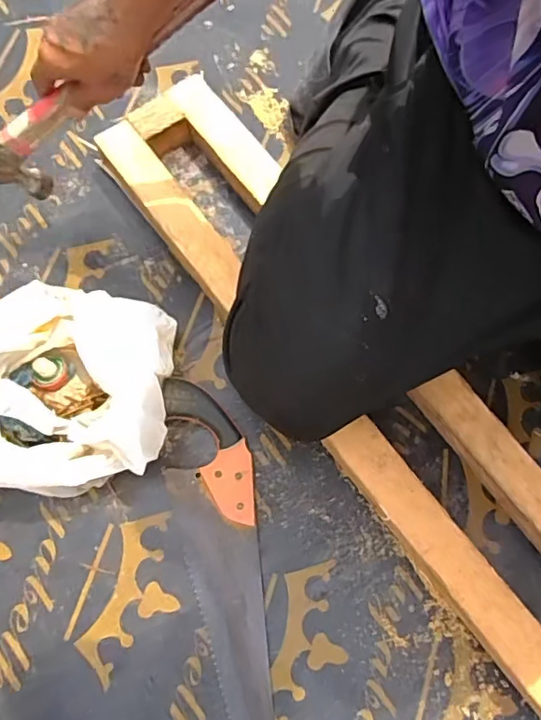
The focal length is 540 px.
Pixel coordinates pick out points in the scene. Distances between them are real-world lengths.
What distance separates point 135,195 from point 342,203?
0.31m

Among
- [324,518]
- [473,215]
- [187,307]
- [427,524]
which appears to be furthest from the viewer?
[187,307]

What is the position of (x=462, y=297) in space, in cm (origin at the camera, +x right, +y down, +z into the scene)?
(14.4, -4.6, 39.3)

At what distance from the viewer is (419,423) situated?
588 mm

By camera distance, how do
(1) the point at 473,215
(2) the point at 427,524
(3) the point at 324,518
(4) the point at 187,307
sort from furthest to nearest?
(4) the point at 187,307 > (3) the point at 324,518 > (2) the point at 427,524 > (1) the point at 473,215

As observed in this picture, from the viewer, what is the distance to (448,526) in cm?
51.5

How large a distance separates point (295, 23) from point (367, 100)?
0.34 m

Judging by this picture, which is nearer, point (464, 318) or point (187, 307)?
point (464, 318)

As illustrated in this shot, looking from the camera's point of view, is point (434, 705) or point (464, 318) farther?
point (434, 705)

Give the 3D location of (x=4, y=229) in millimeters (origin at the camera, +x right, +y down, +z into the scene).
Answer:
(-310, -152, 682)

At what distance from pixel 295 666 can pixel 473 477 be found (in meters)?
0.27

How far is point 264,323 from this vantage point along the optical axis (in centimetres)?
43.3

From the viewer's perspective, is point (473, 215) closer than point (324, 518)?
Yes

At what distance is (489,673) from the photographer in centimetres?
52.3

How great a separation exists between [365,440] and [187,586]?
0.771 ft

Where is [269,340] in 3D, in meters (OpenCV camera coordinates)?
(0.001, -0.014, 0.429)

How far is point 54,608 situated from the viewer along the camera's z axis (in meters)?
0.56

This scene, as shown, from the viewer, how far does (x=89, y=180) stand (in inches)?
27.65

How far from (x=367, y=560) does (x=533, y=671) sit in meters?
0.18

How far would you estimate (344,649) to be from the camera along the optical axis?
21.15 inches

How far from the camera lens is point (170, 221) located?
0.62 metres

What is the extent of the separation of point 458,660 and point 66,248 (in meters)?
0.63

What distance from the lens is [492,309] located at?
38.9 centimetres
